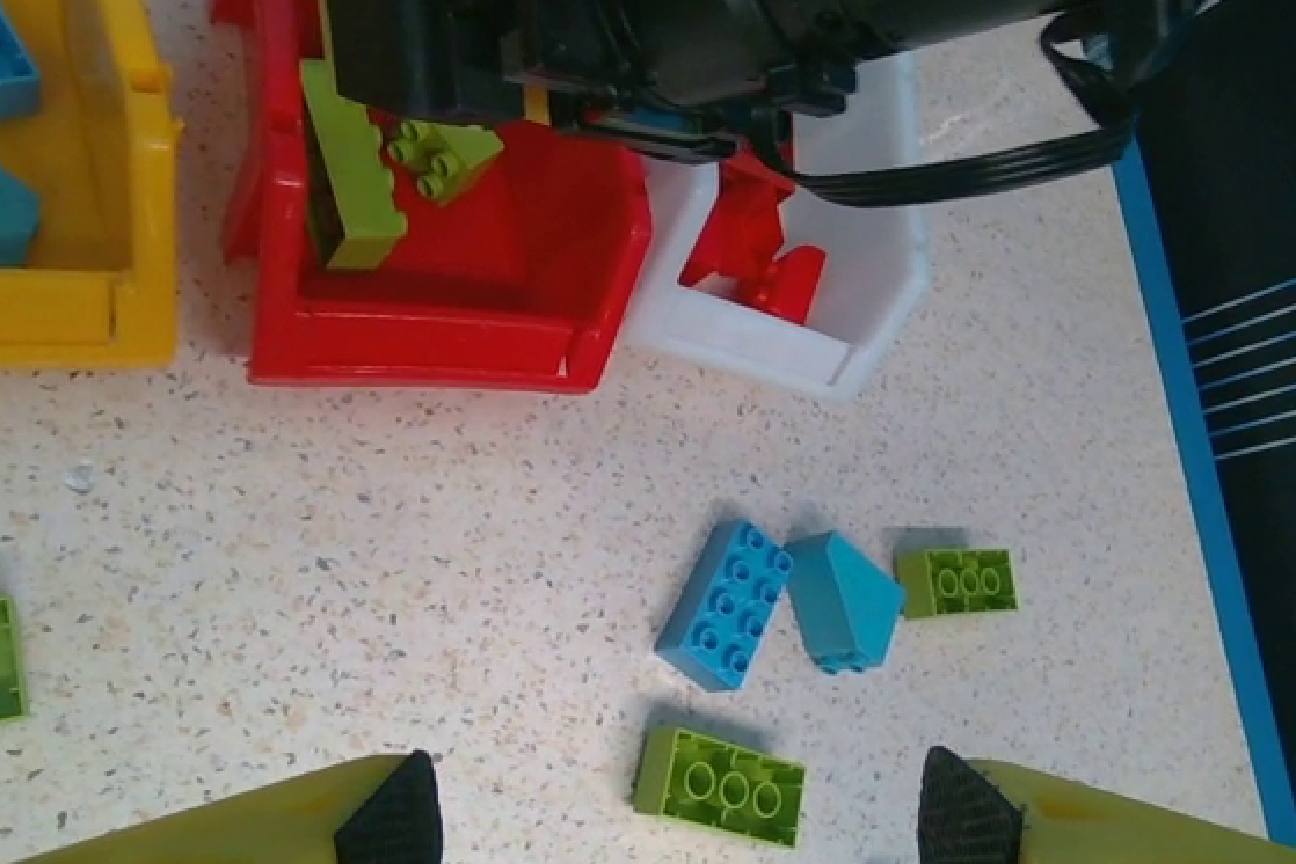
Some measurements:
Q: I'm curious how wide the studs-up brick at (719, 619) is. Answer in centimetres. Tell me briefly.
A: Looks like 3.5 cm.
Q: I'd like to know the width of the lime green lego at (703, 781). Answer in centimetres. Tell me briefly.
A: My estimate is 3.1 cm.
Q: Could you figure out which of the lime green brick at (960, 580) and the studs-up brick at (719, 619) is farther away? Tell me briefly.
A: The lime green brick is the farther one.
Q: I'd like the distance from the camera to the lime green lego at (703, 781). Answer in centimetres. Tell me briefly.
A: Around 33.2 cm.
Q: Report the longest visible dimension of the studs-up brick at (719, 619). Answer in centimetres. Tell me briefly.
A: Maybe 6.6 cm.
